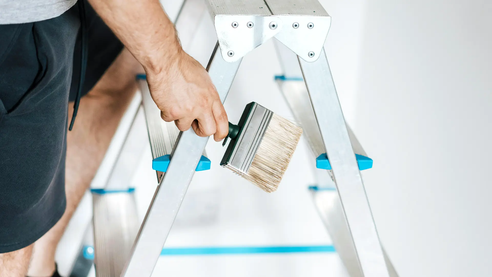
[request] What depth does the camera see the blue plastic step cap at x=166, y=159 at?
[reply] roughly 2.6 feet
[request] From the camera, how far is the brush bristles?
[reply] roughly 2.8 feet
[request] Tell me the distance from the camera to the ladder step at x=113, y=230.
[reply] roughly 3.5 feet
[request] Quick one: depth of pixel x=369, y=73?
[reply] roughly 4.4 feet
